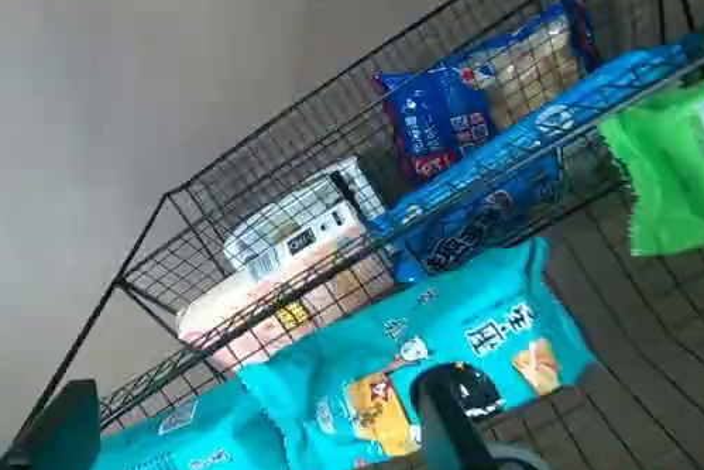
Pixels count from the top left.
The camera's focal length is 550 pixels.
<question>From the wrist camera, does the green bag @ (687, 157) show up left or right of the gripper?</question>
<answer>Right, that's it.</answer>
<question>Which direction along the image's vertical axis must the gripper shift to point at the green bag @ (687, 157)?</question>
<answer>Direction: up.</answer>
<question>would 4 centimetres of forward travel leave the gripper short of the green bag @ (687, 157)</question>
<answer>No</answer>
